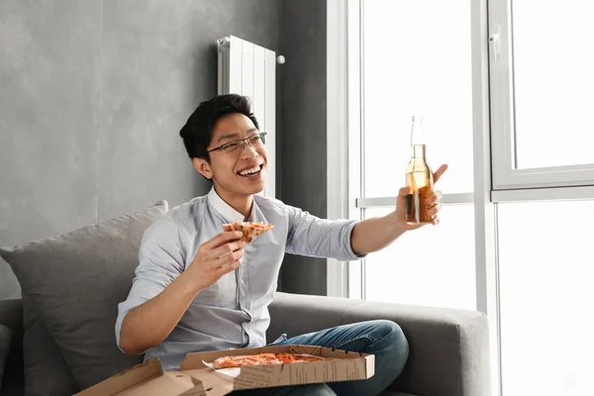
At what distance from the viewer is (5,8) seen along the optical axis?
1864 mm

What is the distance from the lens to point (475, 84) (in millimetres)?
2303

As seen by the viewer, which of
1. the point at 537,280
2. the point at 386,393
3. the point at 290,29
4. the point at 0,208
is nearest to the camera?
the point at 386,393

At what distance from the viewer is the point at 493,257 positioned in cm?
229

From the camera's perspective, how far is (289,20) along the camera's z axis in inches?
117

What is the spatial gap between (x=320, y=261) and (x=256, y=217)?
3.62ft

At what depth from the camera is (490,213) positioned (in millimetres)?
2289

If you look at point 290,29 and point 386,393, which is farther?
point 290,29

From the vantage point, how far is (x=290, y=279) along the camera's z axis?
9.46 ft

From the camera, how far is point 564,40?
7.00 ft

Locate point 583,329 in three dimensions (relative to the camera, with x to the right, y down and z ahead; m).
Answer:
(1.12, 0.51, 2.08)

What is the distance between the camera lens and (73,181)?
204cm

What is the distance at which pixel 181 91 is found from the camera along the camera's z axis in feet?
8.03

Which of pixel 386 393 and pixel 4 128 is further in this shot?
pixel 4 128

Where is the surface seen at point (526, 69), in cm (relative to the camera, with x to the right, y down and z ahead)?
(96, -54, 224)

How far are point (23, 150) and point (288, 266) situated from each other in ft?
4.83

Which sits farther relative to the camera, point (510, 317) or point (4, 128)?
point (510, 317)

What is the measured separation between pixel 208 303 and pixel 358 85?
5.89 ft

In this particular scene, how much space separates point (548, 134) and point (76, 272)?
1.85 m

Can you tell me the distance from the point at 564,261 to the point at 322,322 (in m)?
1.06

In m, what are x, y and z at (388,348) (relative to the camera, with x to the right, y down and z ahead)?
(0.25, 0.41, 1.46)

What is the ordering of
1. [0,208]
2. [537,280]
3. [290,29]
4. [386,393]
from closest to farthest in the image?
[386,393]
[0,208]
[537,280]
[290,29]

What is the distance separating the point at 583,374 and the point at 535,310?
290mm
